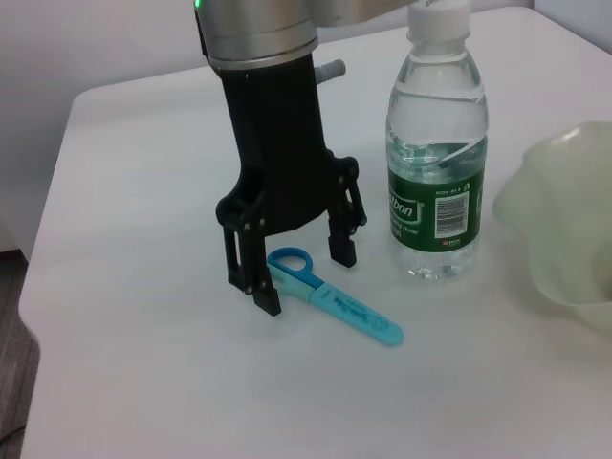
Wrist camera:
From where the picture was taken, the surface at 338,241 is about 15 in away.
The distance between the lens and the surface at 73,165 is 23 in.
In this photo, of the surface at 369,33 and the surface at 231,90, the more distant one is the surface at 369,33.
